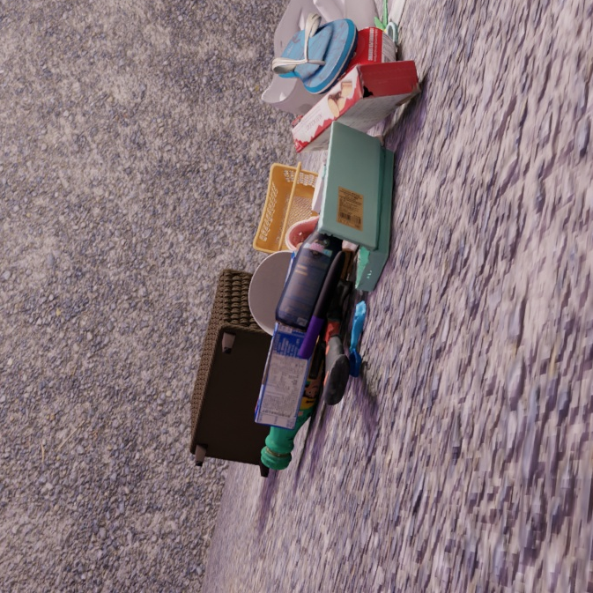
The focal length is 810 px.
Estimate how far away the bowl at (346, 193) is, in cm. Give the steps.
Edge pixels: (353, 128), (345, 240)
Physical size ~ 15.8 cm
Size in pixels = sqrt((353 - 345)**2 + (240 - 128)**2) = 112 px
Depth = focal length * physical size / size in pixels = 810 * 15.8 / 112 = 114.3 cm
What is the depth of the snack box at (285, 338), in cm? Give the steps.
Edge pixels: (277, 252), (284, 428)
Physical size ~ 22.8 cm
Size in pixels = sqrt((284 - 277)**2 + (428 - 252)**2) = 176 px
Depth = focal length * physical size / size in pixels = 810 * 22.8 / 176 = 104.9 cm
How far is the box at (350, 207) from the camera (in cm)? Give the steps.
Edge pixels: (368, 134), (356, 289)
Physical size ~ 17.9 cm
Size in pixels = sqrt((368 - 356)**2 + (289 - 134)**2) = 155 px
Depth = focal length * physical size / size in pixels = 810 * 17.9 / 155 = 93.5 cm
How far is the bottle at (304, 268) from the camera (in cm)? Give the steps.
Edge pixels: (317, 219), (275, 318)
Physical size ~ 13.0 cm
Size in pixels = sqrt((317 - 275)**2 + (318 - 219)**2) = 108 px
Depth = focal length * physical size / size in pixels = 810 * 13.0 / 108 = 97.5 cm
